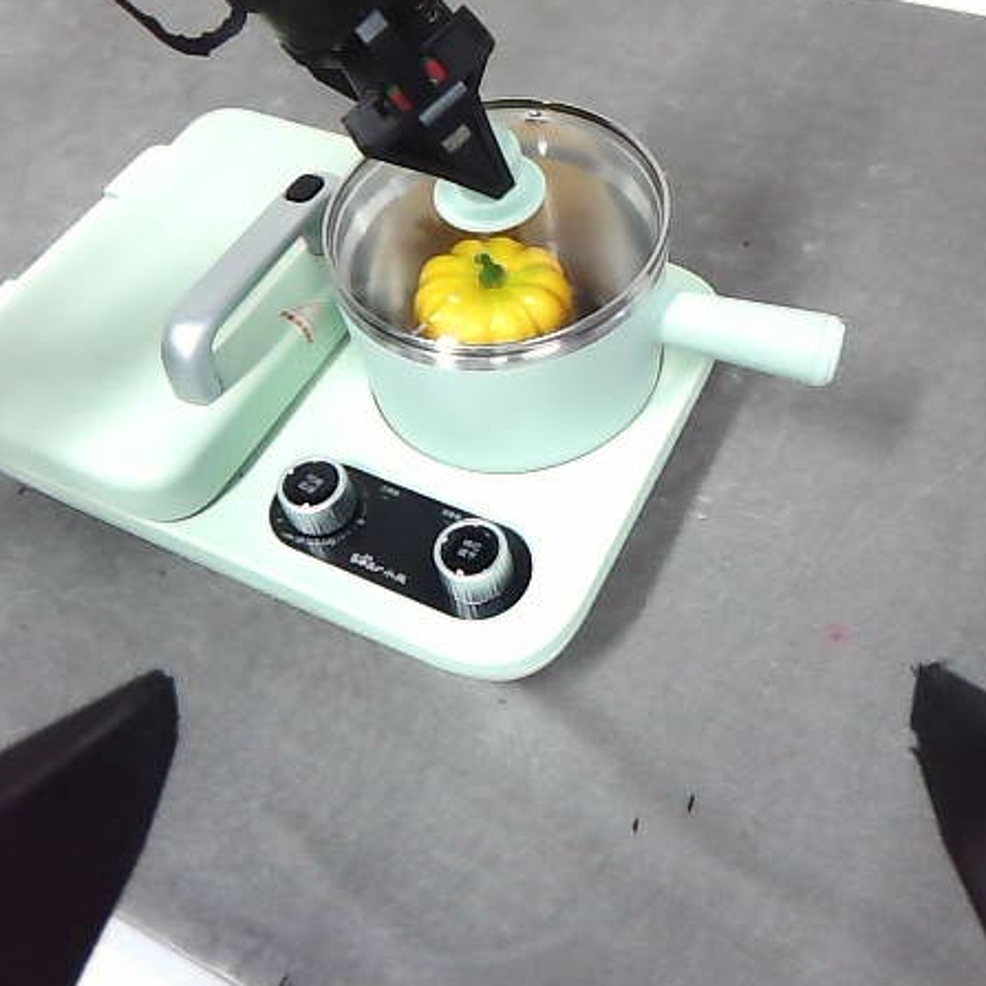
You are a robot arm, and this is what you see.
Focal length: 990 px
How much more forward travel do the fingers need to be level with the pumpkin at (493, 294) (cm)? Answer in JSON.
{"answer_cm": 37.3}
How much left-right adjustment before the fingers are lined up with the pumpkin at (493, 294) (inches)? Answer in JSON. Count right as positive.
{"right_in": -1.0}
